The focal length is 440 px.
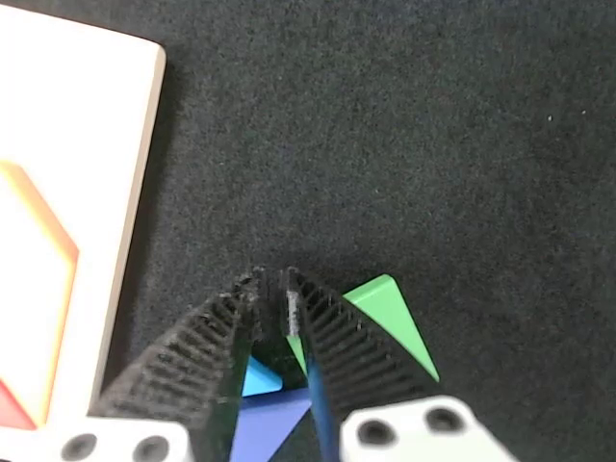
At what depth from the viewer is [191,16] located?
0.399ft

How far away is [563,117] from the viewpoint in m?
0.133

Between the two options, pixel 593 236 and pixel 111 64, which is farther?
pixel 593 236

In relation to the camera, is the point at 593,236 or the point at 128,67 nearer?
the point at 128,67

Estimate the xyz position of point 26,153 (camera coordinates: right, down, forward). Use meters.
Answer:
(-0.075, -0.019, 0.119)

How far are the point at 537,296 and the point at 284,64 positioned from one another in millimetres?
104

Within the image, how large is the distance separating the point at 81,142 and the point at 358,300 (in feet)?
0.287

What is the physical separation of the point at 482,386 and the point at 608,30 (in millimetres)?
116

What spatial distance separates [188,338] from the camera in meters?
0.097

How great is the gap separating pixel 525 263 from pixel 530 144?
0.118 feet

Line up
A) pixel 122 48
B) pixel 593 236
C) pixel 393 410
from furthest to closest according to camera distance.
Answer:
pixel 593 236 > pixel 122 48 > pixel 393 410

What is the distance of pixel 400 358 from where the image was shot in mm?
92

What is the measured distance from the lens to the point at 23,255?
0.387ft

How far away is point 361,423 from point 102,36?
0.365ft

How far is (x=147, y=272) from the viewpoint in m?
0.128

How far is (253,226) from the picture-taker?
0.128 meters

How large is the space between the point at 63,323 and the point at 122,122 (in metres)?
0.057

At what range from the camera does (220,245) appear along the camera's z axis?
12.8cm

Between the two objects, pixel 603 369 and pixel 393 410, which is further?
pixel 603 369

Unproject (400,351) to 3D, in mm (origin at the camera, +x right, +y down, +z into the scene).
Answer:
(21, 27, 94)

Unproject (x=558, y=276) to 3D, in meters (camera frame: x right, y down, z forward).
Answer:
(0.080, 0.016, 0.136)

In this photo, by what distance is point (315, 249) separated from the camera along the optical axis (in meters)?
0.130

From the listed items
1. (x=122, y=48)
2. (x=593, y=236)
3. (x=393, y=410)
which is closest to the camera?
(x=393, y=410)
